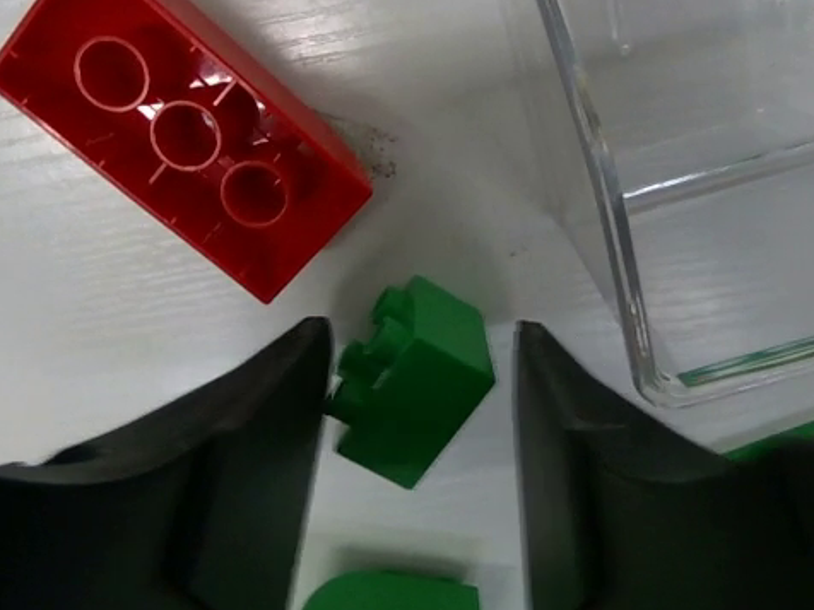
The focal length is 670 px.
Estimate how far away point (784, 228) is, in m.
0.154
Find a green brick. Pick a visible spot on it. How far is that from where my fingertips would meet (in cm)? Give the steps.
Where the fingertips would meet: at (410, 337), depth: about 14.9 cm
Green brick: at (412, 383), depth: about 13.0 cm
Ahead = object depth - fingertip depth = 13.0 - 14.9 = -1.9 cm
Right of the fingertips: about 0.1 cm
Down from the fingertips: about 0.7 cm
Straight-line distance = sqrt(ahead^2 + right^2 + down^2) = sqrt((-1.9)^2 + 0.1^2 + 0.7^2) = 2.0 cm
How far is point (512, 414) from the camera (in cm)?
16.9
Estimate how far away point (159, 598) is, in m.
0.070
